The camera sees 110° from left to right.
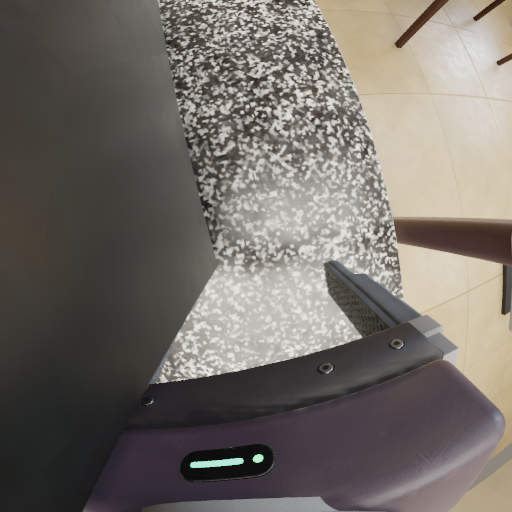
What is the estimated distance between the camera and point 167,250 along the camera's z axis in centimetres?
12.2

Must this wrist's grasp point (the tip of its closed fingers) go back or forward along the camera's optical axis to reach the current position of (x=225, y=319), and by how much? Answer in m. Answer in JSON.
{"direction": "forward", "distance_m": 0.111}

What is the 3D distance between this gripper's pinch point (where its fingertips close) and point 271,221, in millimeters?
121

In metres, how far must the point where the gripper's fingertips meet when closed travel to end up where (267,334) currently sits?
0.132

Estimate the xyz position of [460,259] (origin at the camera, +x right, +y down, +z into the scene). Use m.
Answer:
(1.189, 0.020, 1.233)

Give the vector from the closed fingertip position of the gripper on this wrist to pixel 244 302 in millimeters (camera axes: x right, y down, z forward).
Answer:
(-8, 22, 110)

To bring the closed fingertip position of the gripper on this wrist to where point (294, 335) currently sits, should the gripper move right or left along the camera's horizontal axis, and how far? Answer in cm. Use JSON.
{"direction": "right", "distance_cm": 5.0}

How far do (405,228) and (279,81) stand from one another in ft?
2.225

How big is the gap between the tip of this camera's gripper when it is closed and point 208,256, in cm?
6.7

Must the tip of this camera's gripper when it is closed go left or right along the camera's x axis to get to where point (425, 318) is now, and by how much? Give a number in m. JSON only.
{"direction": "right", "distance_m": 0.067}

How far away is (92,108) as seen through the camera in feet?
0.220

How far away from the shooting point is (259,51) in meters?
0.254

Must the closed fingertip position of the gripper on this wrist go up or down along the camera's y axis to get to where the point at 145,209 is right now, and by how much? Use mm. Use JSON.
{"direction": "up", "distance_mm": 49}

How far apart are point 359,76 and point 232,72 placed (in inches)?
48.16

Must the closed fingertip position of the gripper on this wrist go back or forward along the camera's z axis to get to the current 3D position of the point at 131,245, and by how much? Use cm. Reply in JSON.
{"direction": "back", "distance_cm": 10.0}

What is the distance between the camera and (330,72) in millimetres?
260

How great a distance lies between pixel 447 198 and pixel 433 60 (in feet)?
2.935

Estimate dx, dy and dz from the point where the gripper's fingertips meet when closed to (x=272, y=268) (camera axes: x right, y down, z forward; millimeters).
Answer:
(23, -16, 106)

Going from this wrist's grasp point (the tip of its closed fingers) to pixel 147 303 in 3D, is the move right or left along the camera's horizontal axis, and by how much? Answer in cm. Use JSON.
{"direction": "left", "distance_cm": 3.2}

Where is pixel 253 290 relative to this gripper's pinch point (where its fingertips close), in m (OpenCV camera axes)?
(0.002, 0.008, 0.108)
